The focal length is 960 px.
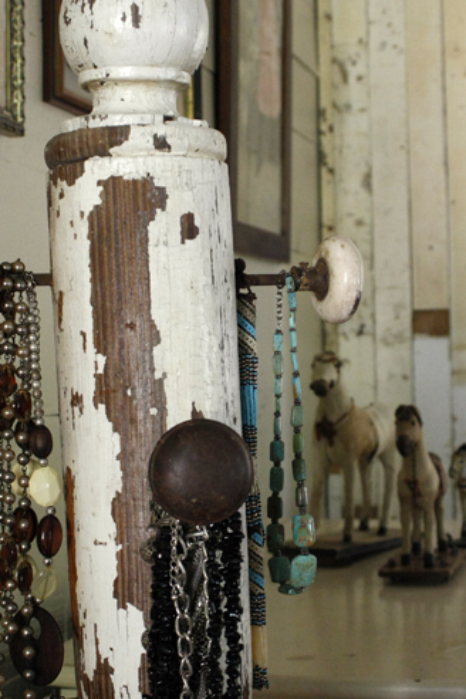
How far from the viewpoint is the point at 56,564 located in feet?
3.59

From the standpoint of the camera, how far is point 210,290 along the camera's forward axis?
1.71ft

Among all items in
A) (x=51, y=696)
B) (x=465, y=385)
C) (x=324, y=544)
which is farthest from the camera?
(x=465, y=385)

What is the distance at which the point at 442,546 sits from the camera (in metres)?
1.46

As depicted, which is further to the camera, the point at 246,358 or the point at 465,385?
the point at 465,385

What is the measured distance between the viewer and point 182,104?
153 cm

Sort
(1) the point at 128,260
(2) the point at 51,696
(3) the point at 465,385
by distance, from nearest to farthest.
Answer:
(1) the point at 128,260
(2) the point at 51,696
(3) the point at 465,385

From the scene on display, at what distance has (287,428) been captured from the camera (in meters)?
2.01

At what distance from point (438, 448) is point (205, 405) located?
80.2 inches

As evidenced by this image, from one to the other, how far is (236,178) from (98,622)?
4.35ft

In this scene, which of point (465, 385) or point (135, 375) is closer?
point (135, 375)

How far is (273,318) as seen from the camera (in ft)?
6.22

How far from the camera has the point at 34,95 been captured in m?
1.05

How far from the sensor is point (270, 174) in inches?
79.3

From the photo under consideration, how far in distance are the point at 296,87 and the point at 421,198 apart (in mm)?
437

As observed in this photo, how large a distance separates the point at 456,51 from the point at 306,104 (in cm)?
41

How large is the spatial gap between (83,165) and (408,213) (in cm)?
205

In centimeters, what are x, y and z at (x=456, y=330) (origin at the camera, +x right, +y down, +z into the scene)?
(57, -5, 246)

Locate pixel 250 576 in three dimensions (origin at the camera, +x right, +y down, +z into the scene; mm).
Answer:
(11, 141, 594)

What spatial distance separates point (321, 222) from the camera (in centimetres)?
254

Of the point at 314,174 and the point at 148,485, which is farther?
the point at 314,174

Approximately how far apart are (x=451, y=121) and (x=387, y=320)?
53cm

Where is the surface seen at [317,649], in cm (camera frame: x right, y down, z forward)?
(9, 32, 102)
